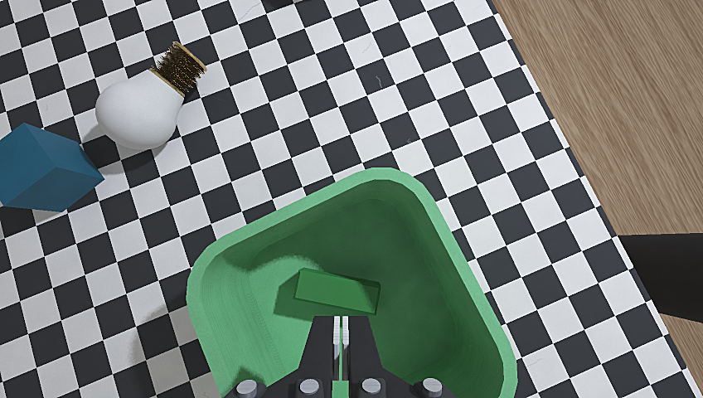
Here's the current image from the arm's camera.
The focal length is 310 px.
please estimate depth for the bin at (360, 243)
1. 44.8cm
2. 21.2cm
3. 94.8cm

2.

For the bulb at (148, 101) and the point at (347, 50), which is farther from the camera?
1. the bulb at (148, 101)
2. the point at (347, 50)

2.

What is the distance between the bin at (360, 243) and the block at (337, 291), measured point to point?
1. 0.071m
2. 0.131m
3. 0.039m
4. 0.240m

3.

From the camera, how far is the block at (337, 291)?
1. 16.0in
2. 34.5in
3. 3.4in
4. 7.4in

4.

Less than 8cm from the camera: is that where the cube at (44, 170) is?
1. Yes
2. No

2.

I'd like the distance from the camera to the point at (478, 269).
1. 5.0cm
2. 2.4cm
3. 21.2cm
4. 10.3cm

3.

